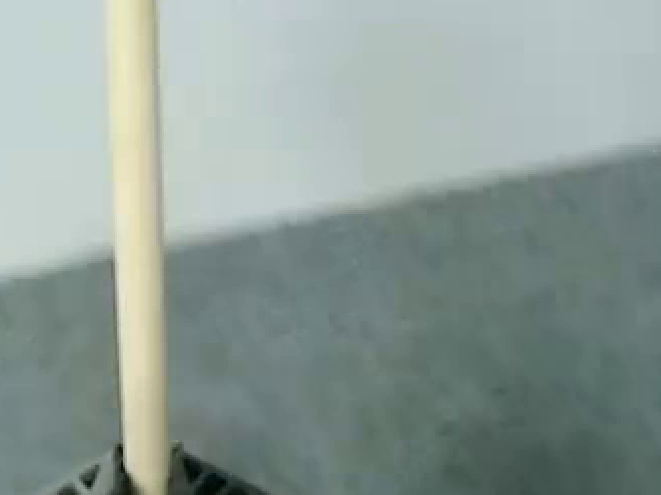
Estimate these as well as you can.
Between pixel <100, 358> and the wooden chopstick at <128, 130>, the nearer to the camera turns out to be the wooden chopstick at <128, 130>.
